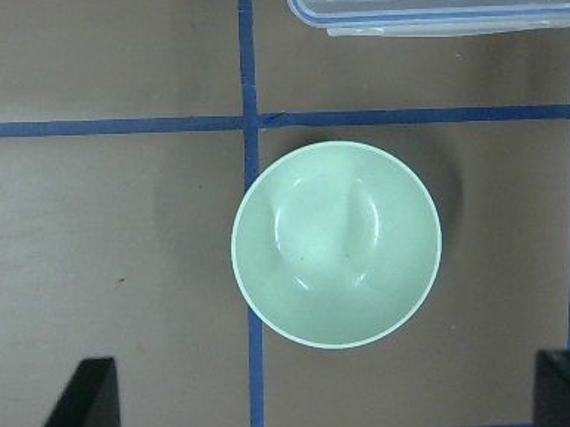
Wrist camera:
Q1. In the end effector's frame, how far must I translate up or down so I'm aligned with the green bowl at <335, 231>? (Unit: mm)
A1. 54 millimeters down.

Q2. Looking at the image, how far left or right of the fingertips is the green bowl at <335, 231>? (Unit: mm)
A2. 32 millimeters to the right.

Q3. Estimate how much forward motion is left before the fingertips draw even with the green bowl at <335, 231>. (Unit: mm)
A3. 316 millimeters.

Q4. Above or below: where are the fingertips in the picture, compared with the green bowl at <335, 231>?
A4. Below.

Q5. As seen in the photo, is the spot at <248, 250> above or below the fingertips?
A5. Above.

